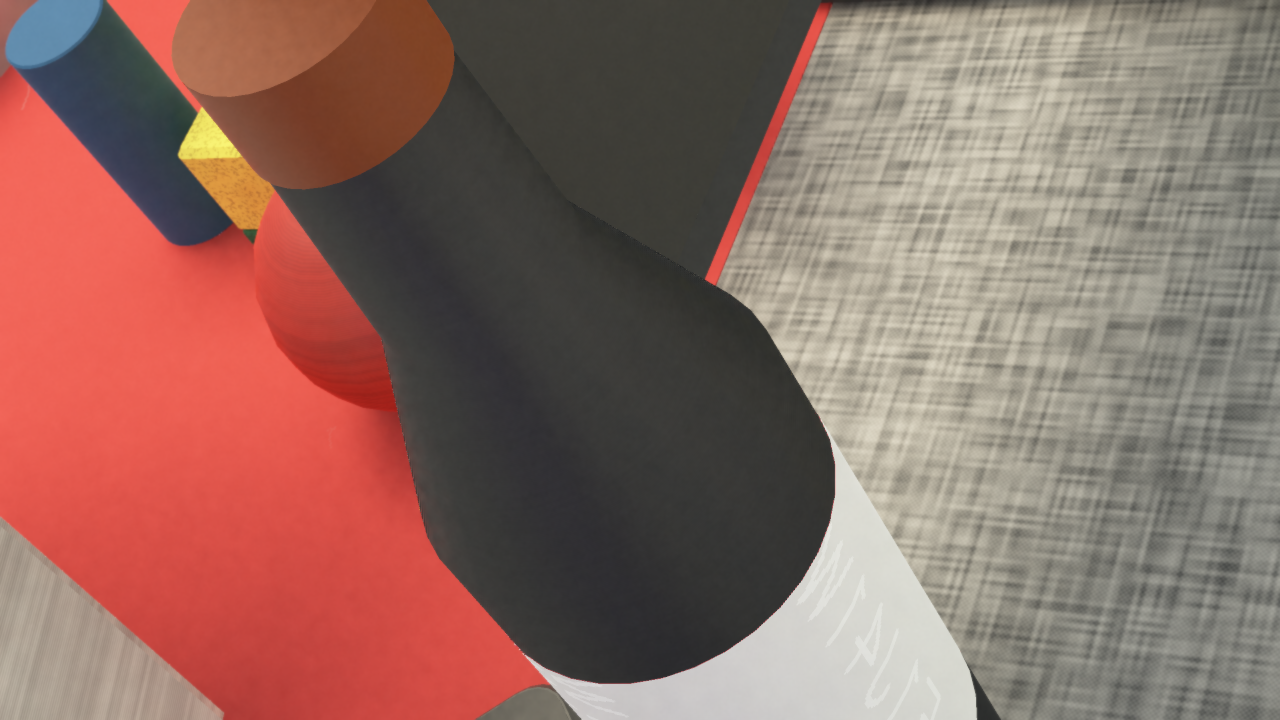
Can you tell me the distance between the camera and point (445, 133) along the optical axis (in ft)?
0.887

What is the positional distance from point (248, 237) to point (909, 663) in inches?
12.07

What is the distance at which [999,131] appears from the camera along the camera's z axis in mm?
526

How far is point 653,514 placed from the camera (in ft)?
1.001

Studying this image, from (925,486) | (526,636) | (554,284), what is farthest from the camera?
(925,486)

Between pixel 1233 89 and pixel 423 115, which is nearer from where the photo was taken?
pixel 423 115

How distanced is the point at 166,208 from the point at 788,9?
238 mm

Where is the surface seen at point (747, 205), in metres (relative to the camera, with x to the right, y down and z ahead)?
(0.027, -0.038, 0.545)

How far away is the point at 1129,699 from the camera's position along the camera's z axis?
423 millimetres

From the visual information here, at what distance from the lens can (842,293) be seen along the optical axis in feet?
1.692

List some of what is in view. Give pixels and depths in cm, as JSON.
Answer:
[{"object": "cylinder", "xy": [117, 109], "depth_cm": 58.7}]

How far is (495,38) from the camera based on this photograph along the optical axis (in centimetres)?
35.6

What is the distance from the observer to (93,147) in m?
0.597

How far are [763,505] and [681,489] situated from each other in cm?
1.5

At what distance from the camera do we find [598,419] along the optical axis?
0.298m

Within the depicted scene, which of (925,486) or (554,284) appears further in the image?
(925,486)

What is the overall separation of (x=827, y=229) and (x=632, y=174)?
14.4cm

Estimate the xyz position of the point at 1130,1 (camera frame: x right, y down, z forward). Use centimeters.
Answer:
(11.9, -8.7, 53.4)
